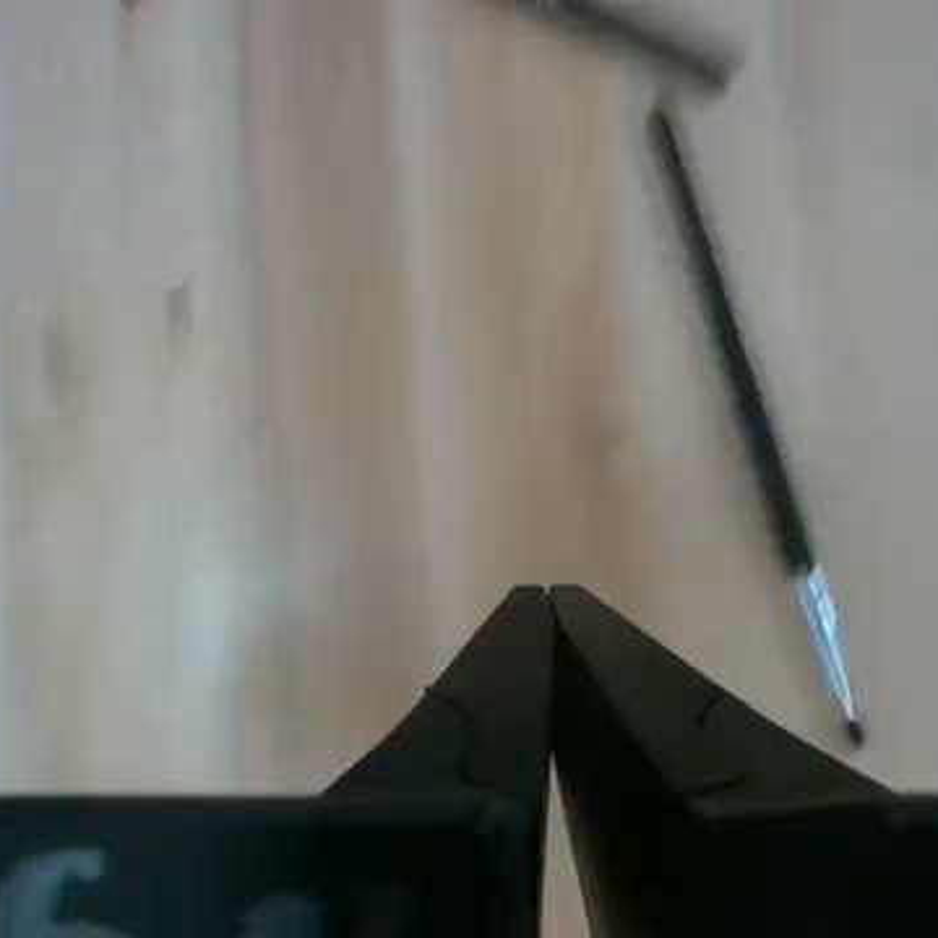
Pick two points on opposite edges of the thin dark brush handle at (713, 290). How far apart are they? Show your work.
Physical size ~ 10.4 cm
Edges: (657, 111), (802, 571)
Size in the image = sqrt((802 - 657)**2 + (571 - 111)**2) = 482 px
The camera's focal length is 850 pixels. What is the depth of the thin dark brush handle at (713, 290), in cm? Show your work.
Distance = focal length * physical size / size in the image = 850 * 10.4 / 482 = 18.3 cm
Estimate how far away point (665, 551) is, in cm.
17.3
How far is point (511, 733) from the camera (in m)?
0.07
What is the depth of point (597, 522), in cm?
17.3
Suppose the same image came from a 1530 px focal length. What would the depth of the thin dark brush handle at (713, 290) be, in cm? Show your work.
Distance = focal length * physical size / size in the image = 1530 * 10.4 / 482 = 33.0 cm
